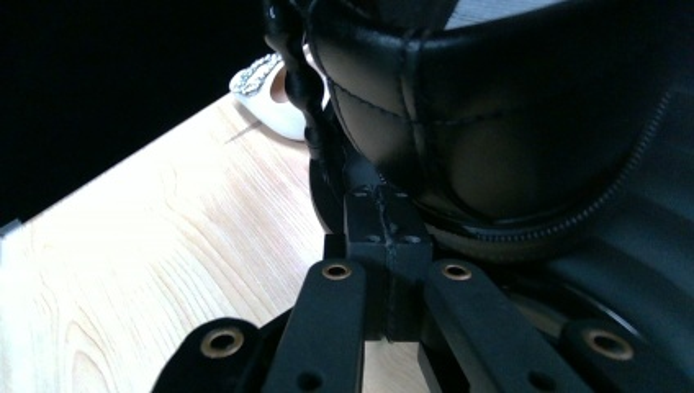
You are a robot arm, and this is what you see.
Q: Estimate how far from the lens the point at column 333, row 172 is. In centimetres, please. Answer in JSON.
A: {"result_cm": 16.7}
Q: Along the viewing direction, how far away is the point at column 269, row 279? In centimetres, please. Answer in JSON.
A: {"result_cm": 26.3}
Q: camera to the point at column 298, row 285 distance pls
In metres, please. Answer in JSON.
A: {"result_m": 0.255}
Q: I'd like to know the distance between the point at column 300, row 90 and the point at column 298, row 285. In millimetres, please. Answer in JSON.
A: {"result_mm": 153}
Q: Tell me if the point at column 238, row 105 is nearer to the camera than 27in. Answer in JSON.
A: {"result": true}
